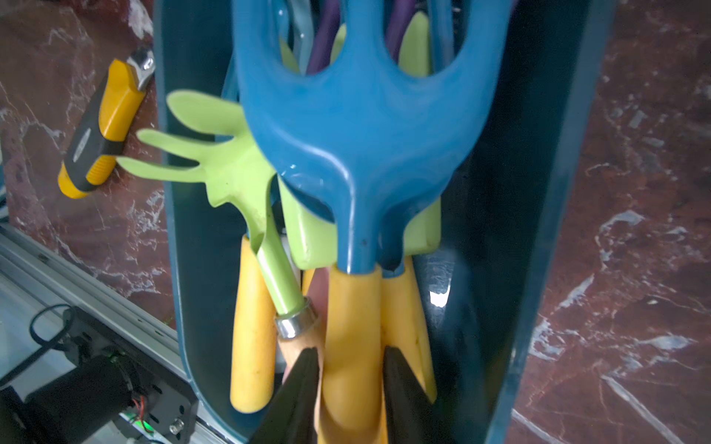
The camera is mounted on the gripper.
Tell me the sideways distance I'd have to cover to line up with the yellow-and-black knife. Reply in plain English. It's 8.0 inches left.
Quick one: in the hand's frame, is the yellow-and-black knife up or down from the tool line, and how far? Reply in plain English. That's 2.2 inches up, gripper frame.
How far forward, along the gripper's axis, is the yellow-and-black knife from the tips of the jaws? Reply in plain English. 5.9 inches or so.
